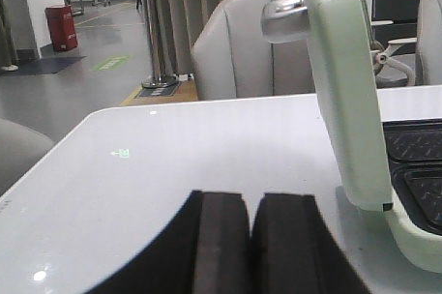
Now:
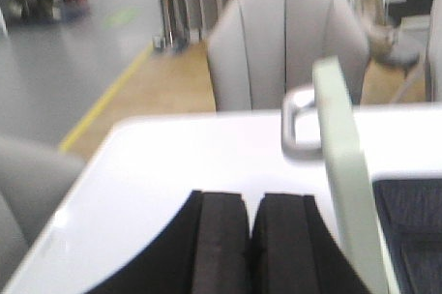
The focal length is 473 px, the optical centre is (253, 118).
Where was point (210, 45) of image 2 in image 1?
[195, 52]
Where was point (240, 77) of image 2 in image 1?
[227, 87]
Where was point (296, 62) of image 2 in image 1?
[284, 70]
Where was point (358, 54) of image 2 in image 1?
hidden
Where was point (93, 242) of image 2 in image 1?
[54, 208]
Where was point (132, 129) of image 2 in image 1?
[108, 116]
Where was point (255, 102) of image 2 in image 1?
hidden
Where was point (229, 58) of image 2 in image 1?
[215, 66]
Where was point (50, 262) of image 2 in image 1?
[3, 227]
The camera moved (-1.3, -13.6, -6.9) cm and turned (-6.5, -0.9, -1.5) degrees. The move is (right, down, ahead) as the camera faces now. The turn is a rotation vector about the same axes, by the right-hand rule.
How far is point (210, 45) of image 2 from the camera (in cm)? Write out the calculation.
In image 1: (195, 52)
Lens distortion: small
Corrected for the turn = (195, 52) rotated by (6.5, 0.9, 1.5) degrees = (204, -5)
Shift in y = -5 - 45 = -50 px
Pixels from centre = -5 - 118 = -123 px
Depth = (focal length * move down - pixels from centre * move ahead) / shift = (473 * (-13.6) - (-123) * (-6.9)) / (-50) = (-6432.8 - 848.7) / (-50) = -7281.5 / (-50) = 145.6 cm
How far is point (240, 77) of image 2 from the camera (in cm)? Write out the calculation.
In image 1: (227, 87)
Lens distortion: small
Corrected for the turn = (227, 87) rotated by (6.5, 0.9, 1.5) degrees = (236, 32)
Shift in y = 32 - 77 = -45 px
Pixels from centre = 32 - 118 = -86 px
Depth = (focal length * move down - pixels from centre * move ahead) / shift = (473 * (-13.6) - (-86) * (-6.9)) / (-45) = (-6432.8 - 593.4) / (-45) = -7026.2 / (-45) = 156.1 cm
